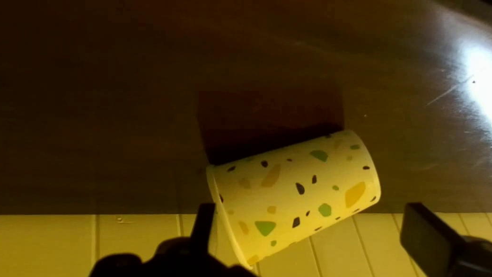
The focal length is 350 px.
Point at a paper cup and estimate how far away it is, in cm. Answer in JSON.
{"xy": [291, 190], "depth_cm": 22.7}
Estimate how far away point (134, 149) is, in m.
0.24
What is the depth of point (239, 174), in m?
0.23
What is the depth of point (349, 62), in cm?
20.0
